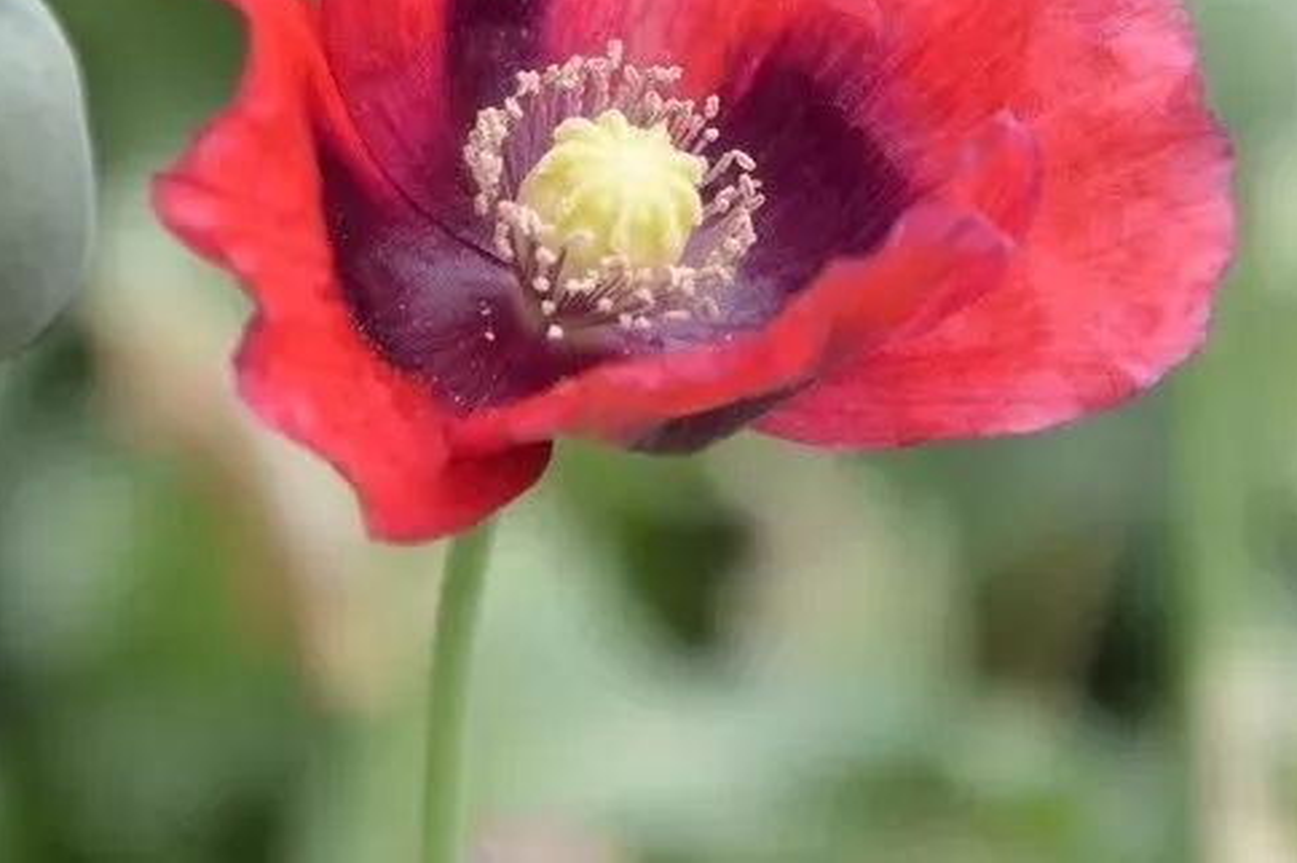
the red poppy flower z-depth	22.5 in
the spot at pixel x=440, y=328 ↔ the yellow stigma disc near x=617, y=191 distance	0.8 in
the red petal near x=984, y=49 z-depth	21.7 in
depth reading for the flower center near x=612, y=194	21.7 in
